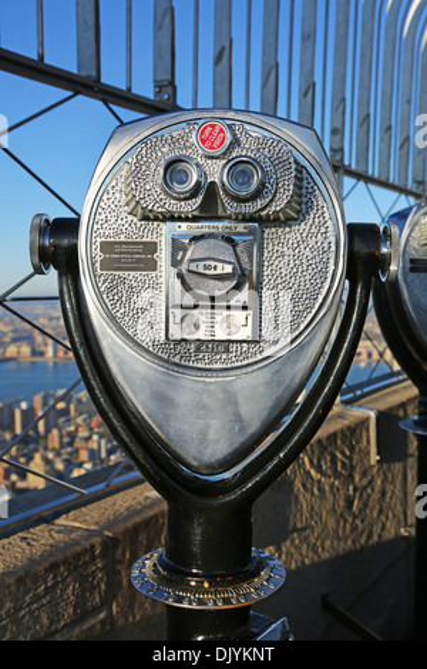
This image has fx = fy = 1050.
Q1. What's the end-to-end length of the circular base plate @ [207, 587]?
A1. 6.8 inches.

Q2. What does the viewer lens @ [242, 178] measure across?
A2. 1.7 inches.

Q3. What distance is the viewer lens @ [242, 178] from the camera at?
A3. 46.7 inches.

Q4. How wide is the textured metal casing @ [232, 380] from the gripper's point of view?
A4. 11.1 inches.

